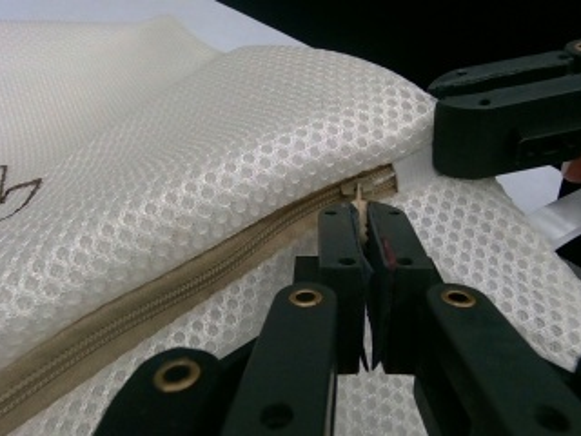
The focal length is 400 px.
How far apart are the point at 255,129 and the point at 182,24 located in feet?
0.84

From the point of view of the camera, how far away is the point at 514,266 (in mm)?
100

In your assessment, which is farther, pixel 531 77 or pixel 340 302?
pixel 531 77

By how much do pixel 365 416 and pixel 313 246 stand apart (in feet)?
0.17

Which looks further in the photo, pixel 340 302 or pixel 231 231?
pixel 231 231

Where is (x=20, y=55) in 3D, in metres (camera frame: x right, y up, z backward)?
(-0.170, 0.103, -0.262)

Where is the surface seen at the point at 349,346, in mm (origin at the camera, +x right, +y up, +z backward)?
(12, -25, -76)

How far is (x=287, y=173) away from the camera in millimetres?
113

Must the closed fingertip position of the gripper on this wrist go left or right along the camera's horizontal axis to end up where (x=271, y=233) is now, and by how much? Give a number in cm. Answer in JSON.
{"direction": "left", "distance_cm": 2.3}

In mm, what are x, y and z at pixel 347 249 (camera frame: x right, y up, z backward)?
(12, -7, -81)

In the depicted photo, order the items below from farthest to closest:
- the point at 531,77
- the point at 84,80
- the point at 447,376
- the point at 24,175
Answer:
the point at 84,80 → the point at 24,175 → the point at 531,77 → the point at 447,376

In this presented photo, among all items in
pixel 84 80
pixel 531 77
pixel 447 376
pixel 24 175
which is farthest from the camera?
pixel 84 80

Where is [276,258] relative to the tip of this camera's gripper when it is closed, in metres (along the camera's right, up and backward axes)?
(-0.022, -0.004, -0.002)

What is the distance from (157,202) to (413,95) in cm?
8.9

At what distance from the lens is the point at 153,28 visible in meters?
0.32

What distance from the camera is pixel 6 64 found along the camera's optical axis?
252 mm

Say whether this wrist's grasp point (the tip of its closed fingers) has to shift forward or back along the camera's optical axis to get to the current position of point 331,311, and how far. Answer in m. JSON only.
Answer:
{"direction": "back", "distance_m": 0.047}

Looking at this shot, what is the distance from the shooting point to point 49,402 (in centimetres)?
12.7

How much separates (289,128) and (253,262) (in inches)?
1.78

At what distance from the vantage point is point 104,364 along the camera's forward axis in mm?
124

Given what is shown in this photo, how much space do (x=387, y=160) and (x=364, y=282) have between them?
52 millimetres

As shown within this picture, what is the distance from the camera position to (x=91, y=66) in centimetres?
26.9

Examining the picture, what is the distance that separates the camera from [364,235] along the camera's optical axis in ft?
0.32

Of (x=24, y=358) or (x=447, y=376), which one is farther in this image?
(x=24, y=358)

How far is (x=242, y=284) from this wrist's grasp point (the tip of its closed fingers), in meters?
0.03

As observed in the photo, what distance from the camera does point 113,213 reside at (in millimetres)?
120

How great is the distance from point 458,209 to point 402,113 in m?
0.04
